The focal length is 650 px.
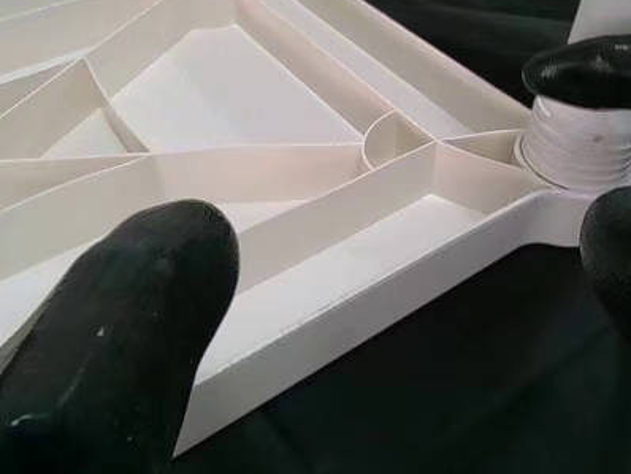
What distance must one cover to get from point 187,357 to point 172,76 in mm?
276

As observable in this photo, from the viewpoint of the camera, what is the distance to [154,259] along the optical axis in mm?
77

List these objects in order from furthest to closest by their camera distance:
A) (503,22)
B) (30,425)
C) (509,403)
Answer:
(503,22) > (509,403) > (30,425)

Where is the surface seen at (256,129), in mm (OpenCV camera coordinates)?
(-27, -50, 299)

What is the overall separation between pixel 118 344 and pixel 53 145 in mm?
252

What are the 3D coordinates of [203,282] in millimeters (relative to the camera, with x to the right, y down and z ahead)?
(-14, 6, 86)

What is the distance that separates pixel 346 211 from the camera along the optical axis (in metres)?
0.241

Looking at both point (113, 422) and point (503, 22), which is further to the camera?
point (503, 22)

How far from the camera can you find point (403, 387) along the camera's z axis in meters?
0.207

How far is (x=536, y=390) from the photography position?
20.2 cm

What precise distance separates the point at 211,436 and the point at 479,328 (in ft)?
0.305

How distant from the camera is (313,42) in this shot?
1.034 ft

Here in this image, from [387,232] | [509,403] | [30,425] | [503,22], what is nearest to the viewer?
[30,425]

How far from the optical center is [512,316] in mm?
221

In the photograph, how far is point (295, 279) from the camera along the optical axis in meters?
0.236

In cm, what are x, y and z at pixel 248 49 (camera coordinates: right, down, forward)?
(-3.7, -10.2, 34.7)

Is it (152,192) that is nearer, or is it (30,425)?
(30,425)

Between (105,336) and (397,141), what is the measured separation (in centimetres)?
22.5

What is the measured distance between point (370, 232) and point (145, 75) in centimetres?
16.1

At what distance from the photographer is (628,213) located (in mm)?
87

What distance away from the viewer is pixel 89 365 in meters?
0.064

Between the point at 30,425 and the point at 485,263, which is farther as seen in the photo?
the point at 485,263

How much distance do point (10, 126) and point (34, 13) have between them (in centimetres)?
9.4
